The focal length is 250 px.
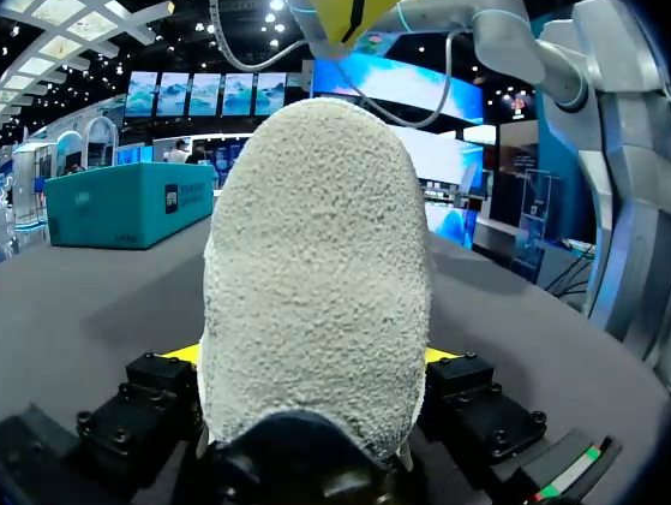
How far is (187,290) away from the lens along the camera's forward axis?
22.5cm

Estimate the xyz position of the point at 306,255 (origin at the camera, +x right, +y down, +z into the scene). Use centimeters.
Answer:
(-0.7, 0.1, 6.2)

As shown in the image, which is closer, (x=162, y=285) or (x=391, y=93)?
(x=162, y=285)

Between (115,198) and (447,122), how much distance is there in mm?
3372

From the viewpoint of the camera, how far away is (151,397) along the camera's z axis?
1.94 inches

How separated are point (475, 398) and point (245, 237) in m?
0.08

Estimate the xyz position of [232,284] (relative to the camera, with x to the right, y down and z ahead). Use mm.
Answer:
(-26, 8, 60)

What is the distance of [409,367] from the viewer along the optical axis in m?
0.06

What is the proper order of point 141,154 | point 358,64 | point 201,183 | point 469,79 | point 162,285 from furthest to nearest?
point 141,154 > point 469,79 > point 358,64 > point 201,183 > point 162,285

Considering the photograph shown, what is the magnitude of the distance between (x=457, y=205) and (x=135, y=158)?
5.71m

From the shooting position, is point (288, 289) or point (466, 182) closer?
point (288, 289)

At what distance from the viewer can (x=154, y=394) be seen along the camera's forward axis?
0.05 m

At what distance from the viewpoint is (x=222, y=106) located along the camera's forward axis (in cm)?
403.9

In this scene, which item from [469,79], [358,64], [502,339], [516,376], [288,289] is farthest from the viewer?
[469,79]

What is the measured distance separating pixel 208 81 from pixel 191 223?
5143mm

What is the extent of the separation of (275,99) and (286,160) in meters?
5.21

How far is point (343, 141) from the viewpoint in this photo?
6.6 cm

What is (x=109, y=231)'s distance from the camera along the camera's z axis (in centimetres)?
29.8

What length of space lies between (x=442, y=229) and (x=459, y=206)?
37.1 cm

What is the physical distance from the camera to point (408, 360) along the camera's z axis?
0.06 metres

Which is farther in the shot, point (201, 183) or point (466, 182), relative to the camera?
point (466, 182)

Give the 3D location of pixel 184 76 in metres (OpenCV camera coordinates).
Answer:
(-2.977, -3.566, 3.514)

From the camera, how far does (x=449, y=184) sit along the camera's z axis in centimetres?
257.6
